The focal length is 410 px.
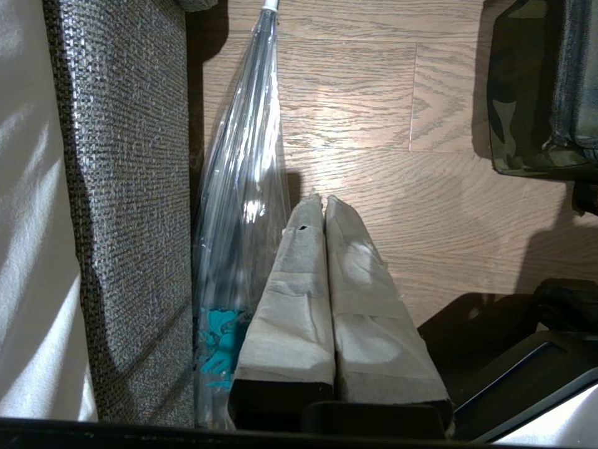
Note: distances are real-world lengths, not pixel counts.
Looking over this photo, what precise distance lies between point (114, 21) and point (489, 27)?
0.449m

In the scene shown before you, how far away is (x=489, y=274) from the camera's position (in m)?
0.559

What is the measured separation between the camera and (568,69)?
35.0 cm

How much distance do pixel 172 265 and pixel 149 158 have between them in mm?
109

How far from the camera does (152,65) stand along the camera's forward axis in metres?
0.302

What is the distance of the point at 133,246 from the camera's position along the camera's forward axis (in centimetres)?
27.6

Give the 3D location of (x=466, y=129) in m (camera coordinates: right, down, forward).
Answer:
(0.212, -0.121, 0.527)

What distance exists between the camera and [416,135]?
0.529 metres

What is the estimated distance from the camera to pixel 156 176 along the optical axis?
319mm

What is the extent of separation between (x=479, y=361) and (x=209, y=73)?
0.540 meters

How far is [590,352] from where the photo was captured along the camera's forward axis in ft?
1.074

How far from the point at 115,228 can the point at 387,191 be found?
1.230 feet

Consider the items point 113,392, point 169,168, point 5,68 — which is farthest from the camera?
point 169,168

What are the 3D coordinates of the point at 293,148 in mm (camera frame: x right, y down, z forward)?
(-8, -100, 533)

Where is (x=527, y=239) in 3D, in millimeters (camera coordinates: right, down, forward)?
(303, 20, 550)

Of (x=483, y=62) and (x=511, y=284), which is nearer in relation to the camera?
(x=483, y=62)

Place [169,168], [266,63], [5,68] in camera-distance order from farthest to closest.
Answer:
1. [266,63]
2. [169,168]
3. [5,68]

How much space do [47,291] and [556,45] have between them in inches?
18.03

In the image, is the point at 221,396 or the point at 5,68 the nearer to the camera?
the point at 5,68

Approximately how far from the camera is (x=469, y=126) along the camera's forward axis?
527mm

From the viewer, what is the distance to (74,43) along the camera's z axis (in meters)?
0.212

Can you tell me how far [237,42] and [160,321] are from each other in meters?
0.358

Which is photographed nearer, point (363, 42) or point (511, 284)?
point (363, 42)
